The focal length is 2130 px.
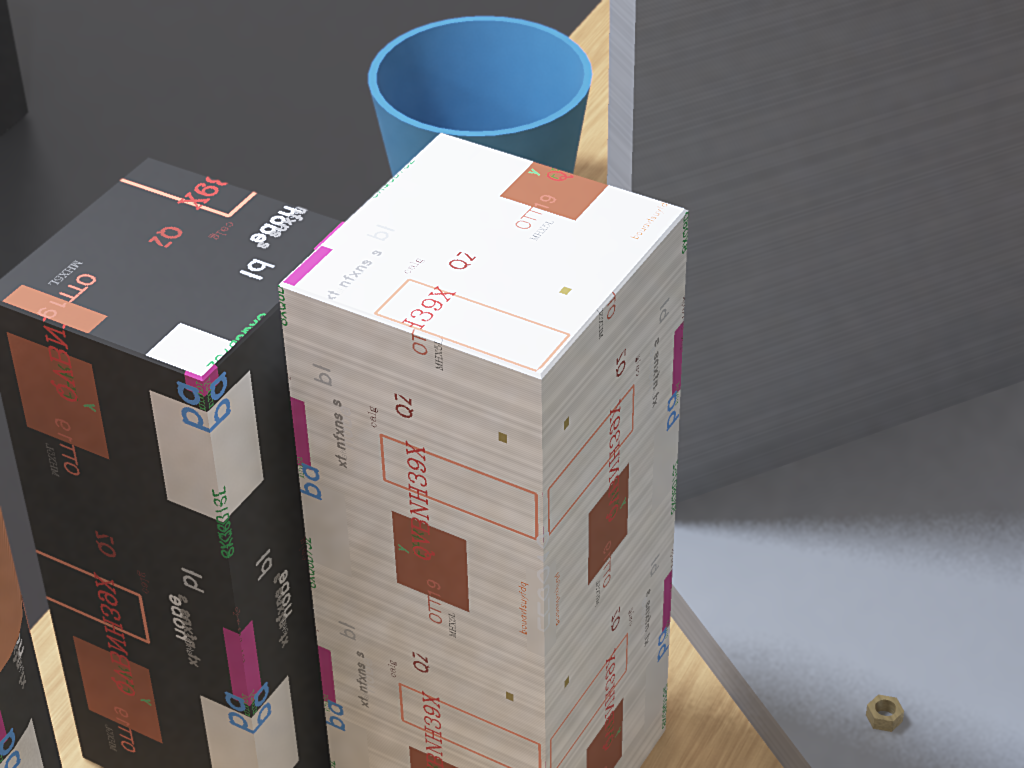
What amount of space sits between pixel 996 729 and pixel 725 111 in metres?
0.20

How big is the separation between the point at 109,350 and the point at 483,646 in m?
0.12

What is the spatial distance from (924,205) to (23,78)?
2.01 meters

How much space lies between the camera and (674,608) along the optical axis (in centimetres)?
69.2

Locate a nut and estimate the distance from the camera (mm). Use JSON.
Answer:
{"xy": [884, 706], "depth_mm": 643}

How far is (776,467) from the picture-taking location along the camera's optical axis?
72.8cm

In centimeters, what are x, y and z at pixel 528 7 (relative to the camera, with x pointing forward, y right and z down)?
(264.7, 2.0, -46.7)

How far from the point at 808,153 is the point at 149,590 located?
23.6 centimetres

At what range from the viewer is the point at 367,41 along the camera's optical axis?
259.2cm

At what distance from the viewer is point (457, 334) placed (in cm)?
49.5

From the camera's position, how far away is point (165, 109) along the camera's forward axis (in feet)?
8.15

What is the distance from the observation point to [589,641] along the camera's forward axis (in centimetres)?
57.0

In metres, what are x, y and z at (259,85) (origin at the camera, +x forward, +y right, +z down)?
(2.519, -0.298, -0.353)

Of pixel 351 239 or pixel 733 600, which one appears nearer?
pixel 351 239

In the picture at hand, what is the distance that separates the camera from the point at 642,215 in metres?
0.53

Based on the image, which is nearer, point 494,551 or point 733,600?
point 494,551

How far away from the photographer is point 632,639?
1.974 feet

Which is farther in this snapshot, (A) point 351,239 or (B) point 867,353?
(B) point 867,353
